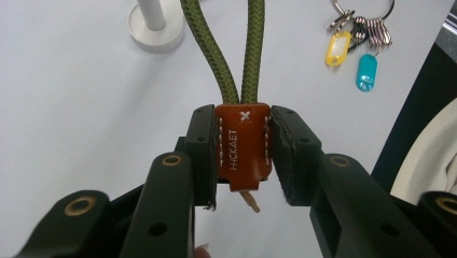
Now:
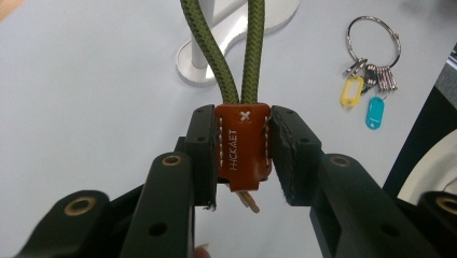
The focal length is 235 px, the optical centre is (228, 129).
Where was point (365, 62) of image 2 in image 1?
[353, 15]
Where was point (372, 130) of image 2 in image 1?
[364, 93]
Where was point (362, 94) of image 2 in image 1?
[350, 50]
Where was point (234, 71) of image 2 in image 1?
hidden
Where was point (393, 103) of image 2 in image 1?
[388, 61]
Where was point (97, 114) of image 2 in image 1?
[39, 91]
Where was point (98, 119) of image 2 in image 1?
[40, 97]
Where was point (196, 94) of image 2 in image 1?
[155, 60]
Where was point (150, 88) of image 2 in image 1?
[100, 58]
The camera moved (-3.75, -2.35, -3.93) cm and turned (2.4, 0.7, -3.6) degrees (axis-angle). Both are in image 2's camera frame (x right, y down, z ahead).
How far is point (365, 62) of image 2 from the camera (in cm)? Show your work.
Same point in image 1: (353, 15)
Lens distortion: small
Corrected for the turn = (353, 15) rotated by (-2.4, -0.7, 3.6) degrees = (354, 35)
Disparity in y = 35 - 62 = -27 px
Pixels from centre = 35 - 129 = -94 px
Depth = (focal length * move down - pixels from centre * move ahead) / disparity = (235 * (-2.35) - (-94) * (-3.93)) / (-27) = (-552.25 - 369.42) / (-27) = -921.67 / (-27) = 34.1 cm
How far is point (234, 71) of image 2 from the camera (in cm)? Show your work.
Same point in image 1: hidden, so can't triangulate
Depth by eye ≈ 30.7 cm
